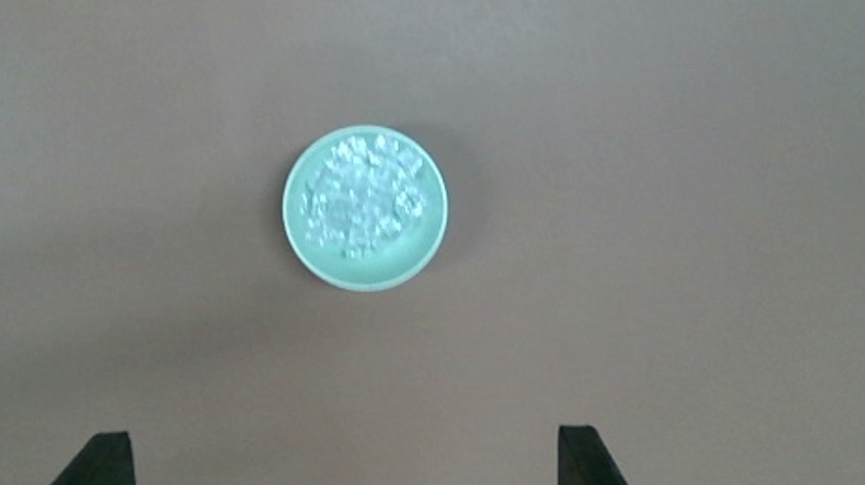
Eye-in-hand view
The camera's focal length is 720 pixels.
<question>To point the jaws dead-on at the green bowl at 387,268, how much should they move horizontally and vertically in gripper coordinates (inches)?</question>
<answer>0.3 inches to the right, then 2.6 inches down</answer>
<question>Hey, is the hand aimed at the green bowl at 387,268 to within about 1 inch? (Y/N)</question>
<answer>N</answer>
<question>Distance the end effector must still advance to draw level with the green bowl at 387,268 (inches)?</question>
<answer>approximately 17.1 inches</answer>
